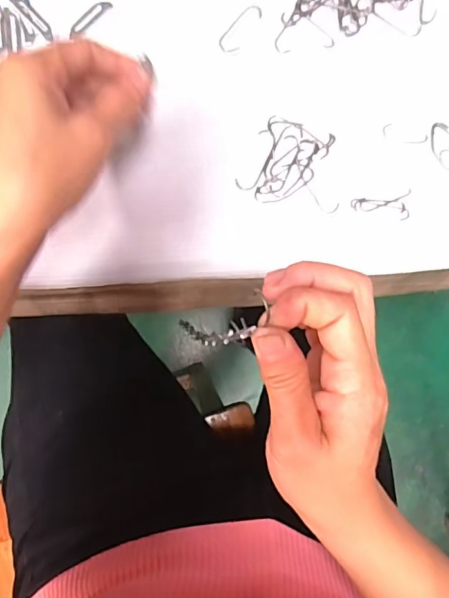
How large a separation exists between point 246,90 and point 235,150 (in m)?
0.046

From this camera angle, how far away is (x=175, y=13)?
0.358m

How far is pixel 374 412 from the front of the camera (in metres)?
0.207

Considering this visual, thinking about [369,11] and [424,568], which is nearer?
[424,568]

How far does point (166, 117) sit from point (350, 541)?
0.949 ft

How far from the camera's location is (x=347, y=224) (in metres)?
0.363

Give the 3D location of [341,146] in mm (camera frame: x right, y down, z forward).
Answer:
(87, -114, 364)

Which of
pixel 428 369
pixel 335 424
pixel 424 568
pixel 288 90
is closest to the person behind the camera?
pixel 335 424

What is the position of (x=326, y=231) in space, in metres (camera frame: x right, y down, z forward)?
(0.076, -0.050, 0.361)

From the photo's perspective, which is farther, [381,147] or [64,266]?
[381,147]

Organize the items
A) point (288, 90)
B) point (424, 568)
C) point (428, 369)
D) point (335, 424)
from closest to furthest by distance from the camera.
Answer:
point (335, 424)
point (424, 568)
point (288, 90)
point (428, 369)

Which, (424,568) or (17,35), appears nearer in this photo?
(424,568)

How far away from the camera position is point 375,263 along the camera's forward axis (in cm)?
36.7

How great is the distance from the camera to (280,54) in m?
0.366

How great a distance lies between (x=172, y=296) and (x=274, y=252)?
0.087 meters

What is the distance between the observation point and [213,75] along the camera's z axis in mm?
356

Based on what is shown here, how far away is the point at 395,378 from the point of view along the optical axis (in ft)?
3.746

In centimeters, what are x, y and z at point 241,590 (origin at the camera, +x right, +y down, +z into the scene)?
(1.0, 17.0, 27.9)

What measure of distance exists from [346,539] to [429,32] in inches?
14.59

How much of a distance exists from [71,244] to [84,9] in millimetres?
170

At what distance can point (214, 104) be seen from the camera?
1.159ft

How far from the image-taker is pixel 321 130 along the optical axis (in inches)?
14.26

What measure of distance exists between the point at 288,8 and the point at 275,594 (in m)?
0.402
